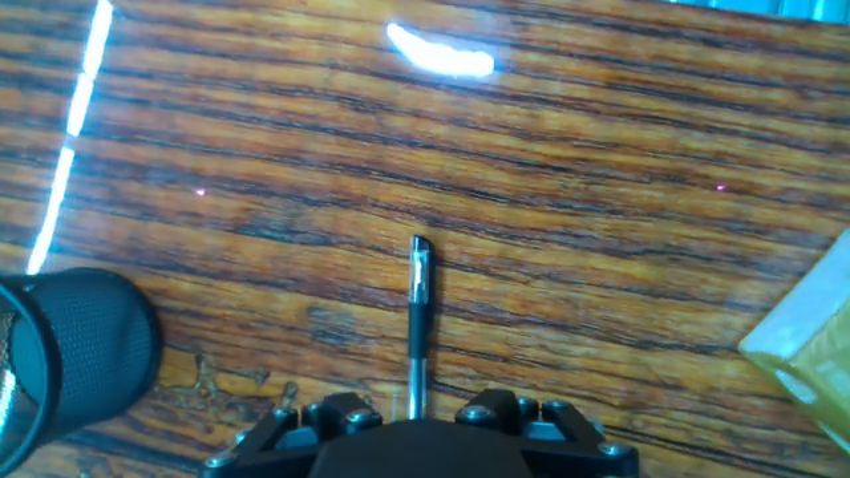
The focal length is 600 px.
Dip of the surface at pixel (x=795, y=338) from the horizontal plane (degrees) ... 89
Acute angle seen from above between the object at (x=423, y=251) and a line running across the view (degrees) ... 90
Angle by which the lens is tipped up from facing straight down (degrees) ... 3
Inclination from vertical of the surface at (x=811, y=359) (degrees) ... 66
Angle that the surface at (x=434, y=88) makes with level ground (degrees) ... 0
